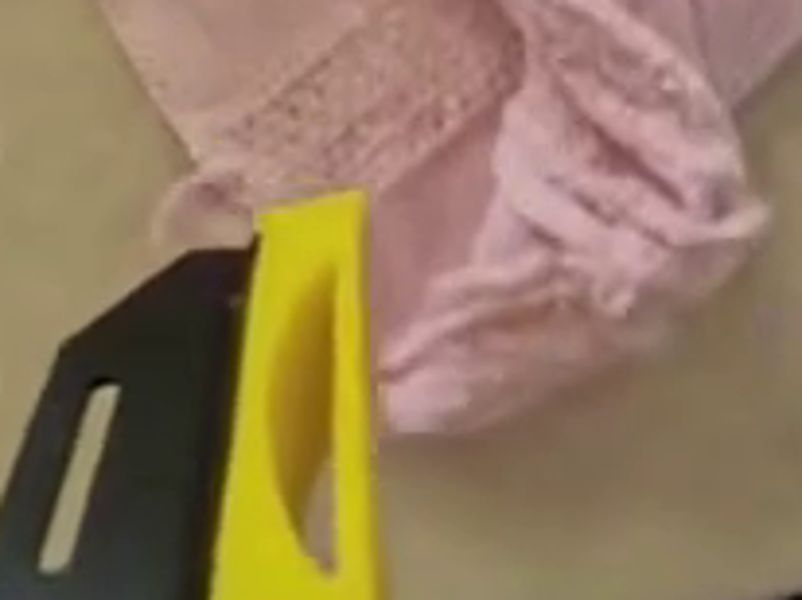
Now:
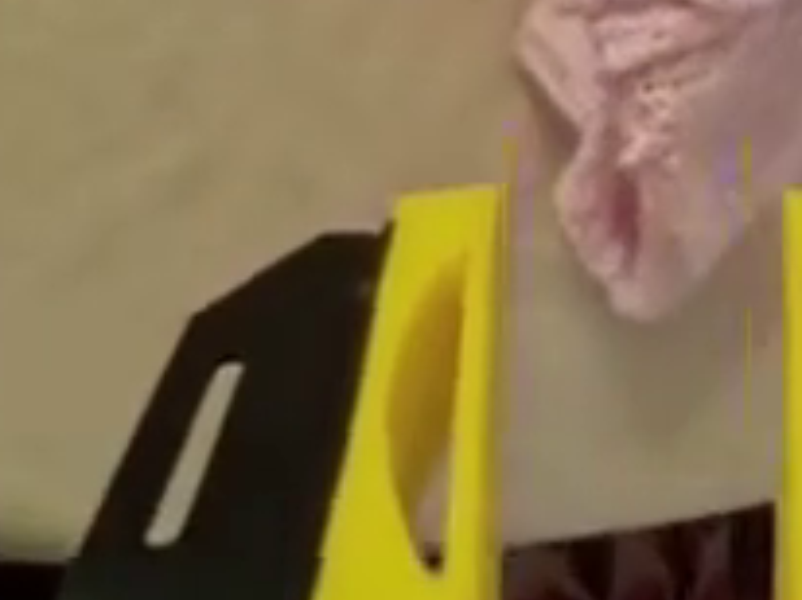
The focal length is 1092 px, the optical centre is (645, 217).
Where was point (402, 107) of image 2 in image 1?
[70, 220]
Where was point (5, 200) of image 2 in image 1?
out of view
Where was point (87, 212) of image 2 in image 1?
out of view
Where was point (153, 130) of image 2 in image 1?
out of view
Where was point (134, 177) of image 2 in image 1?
out of view
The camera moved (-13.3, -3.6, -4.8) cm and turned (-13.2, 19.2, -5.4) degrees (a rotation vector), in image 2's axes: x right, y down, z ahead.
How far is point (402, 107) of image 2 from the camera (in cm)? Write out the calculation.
In image 1: (70, 220)
Lens distortion: too large to triangulate
Estimated depth ≈ 19.8 cm
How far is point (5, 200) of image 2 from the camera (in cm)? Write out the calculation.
In image 1: out of view, so can't triangulate
Estimated depth ≈ 16.5 cm
